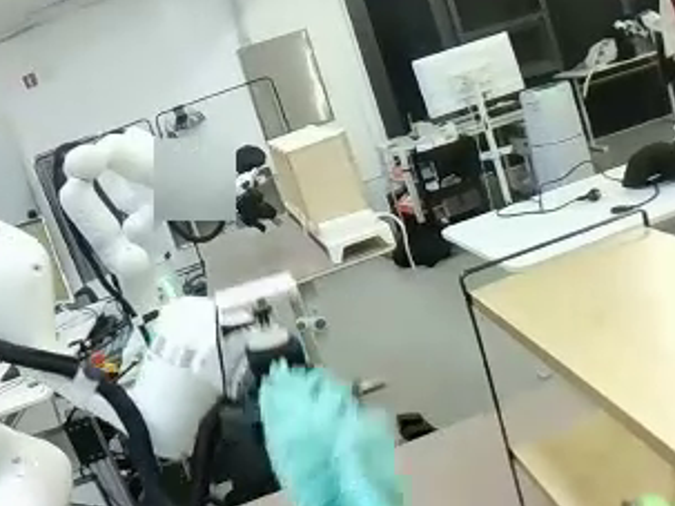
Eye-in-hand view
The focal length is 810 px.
viewer distance to the spot at column 328, row 232: 2.52 m
the spot at column 591, row 281 distance from lens: 0.68 m
depth to the spot at column 83, row 119: 6.03 m
distance camera to the spot at column 101, row 101: 6.04 m
